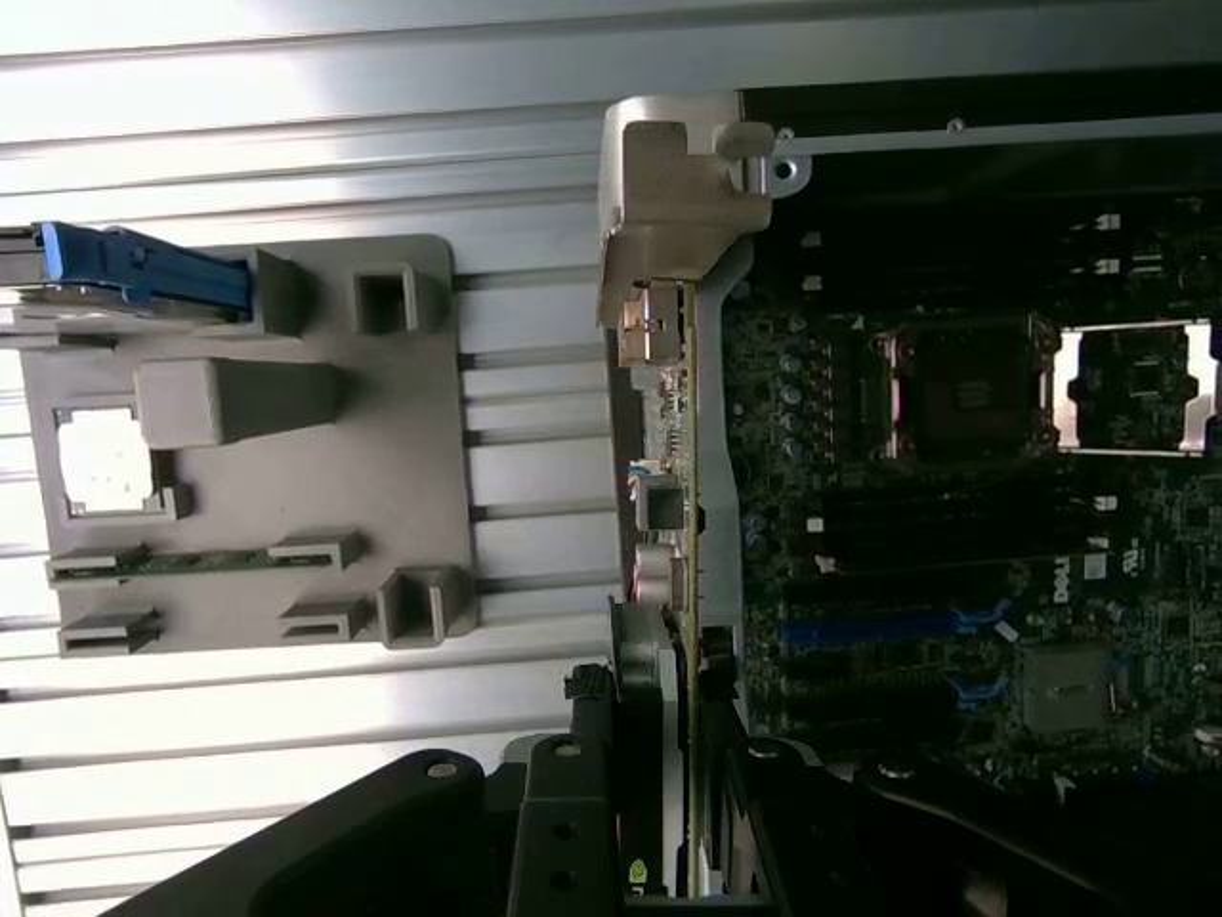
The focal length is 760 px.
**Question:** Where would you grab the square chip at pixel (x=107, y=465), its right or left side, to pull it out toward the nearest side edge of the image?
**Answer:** left

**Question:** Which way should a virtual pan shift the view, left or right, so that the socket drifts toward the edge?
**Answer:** left

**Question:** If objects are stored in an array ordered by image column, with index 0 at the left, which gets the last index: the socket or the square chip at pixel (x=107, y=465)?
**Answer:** the socket

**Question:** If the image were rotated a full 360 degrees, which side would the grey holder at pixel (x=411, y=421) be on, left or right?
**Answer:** left

